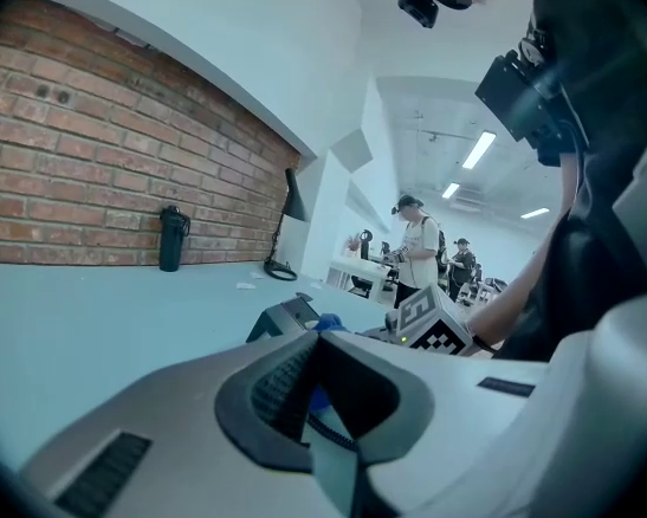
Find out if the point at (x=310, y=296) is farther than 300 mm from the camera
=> Yep
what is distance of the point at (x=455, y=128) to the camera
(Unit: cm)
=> 221.3 cm
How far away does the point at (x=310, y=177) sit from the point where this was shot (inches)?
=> 38.9 in
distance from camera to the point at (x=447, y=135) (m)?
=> 2.461 m
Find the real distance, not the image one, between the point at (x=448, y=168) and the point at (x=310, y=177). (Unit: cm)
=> 439.9 cm
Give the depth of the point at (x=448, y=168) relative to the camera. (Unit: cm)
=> 352.6 cm
